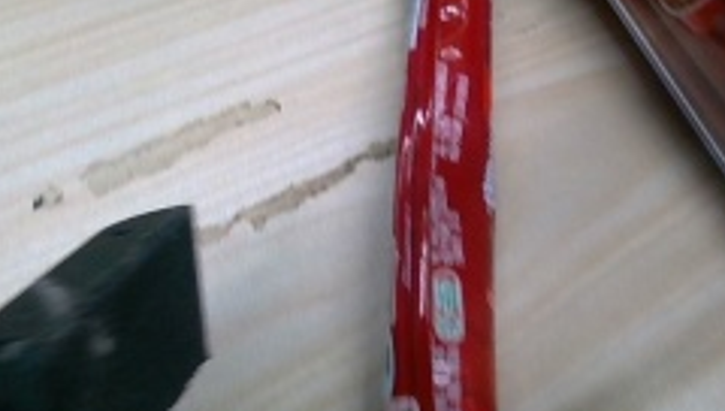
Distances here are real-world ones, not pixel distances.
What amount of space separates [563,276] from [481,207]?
0.93 inches

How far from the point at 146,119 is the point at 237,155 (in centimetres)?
2.3

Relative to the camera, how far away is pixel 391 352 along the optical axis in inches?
4.73

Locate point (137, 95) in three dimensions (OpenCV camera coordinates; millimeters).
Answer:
(-51, -26, 158)

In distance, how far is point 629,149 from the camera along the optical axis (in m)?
0.147

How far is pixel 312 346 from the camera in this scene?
0.131 m

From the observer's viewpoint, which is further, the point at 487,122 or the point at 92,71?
the point at 92,71

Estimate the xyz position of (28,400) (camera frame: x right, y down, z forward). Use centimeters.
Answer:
(-2.9, 1.7, 6.2)

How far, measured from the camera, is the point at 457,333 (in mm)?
116

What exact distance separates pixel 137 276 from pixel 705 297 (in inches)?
4.41

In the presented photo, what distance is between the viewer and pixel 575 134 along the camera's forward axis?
14.9 cm

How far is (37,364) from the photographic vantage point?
6.3cm

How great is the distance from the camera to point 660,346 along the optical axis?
12.8cm

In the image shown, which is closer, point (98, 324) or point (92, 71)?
point (98, 324)

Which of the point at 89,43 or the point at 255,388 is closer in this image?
the point at 255,388

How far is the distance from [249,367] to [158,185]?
4.5 centimetres

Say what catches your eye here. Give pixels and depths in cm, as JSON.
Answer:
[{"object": "single red coffee stick", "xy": [448, 282], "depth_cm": 12.1}]

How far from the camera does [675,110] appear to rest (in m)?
0.151
